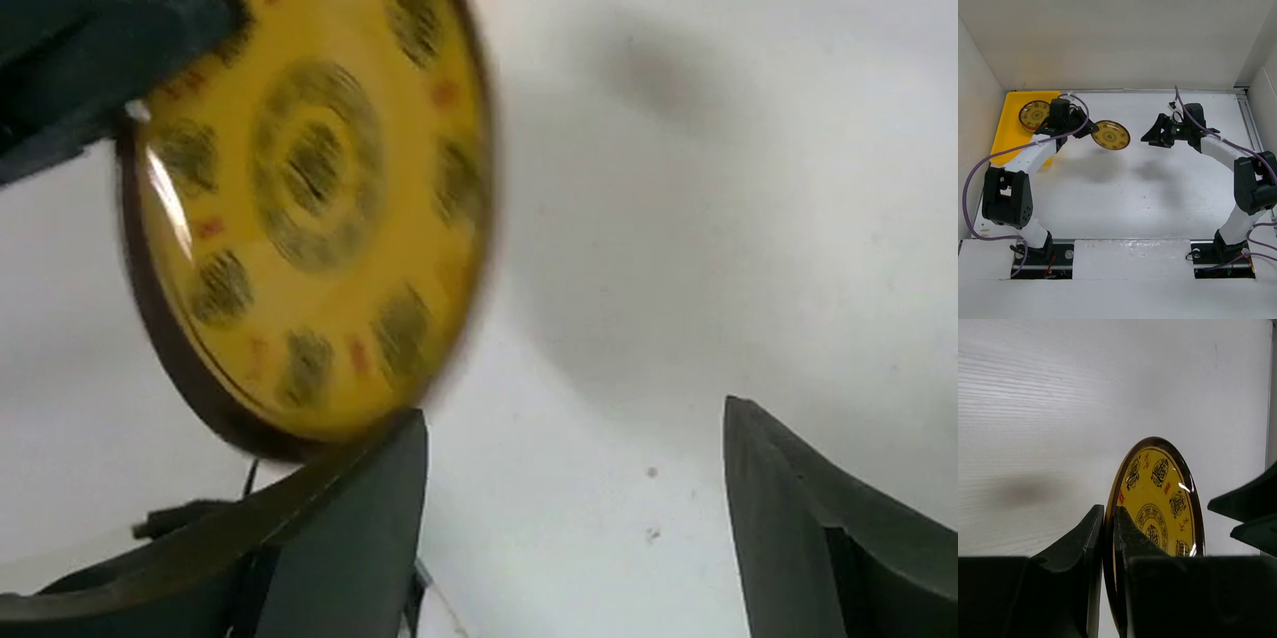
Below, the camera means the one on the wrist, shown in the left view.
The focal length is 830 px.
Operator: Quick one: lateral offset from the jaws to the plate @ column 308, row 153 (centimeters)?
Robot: left 7.7
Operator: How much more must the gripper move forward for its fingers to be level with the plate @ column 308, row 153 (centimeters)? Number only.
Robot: 10.1
